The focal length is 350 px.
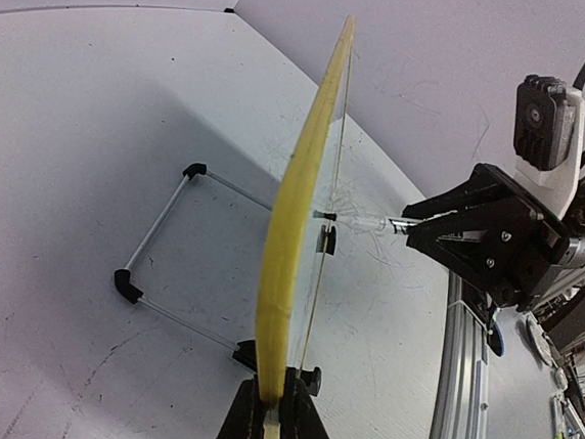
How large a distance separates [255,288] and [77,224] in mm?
154

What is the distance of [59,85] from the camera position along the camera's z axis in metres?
0.275

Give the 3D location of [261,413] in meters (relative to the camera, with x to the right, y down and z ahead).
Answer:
(-0.007, 0.048, 0.076)

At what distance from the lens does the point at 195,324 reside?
23.7cm

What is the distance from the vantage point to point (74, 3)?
38.3 cm

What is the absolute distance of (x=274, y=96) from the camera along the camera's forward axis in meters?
0.545

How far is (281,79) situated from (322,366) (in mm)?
513

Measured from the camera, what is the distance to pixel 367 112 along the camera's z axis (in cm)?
73.7

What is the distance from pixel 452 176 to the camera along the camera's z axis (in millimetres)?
718

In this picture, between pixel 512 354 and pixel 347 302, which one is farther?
pixel 512 354

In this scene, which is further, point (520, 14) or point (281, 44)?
point (281, 44)

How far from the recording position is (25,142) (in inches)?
8.66

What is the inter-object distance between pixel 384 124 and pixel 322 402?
62.0 centimetres

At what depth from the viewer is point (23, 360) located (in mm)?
146

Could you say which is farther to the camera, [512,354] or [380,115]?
[380,115]

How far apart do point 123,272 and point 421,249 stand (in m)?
0.195

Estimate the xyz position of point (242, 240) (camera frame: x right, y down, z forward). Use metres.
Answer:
(-0.045, 0.020, 0.316)
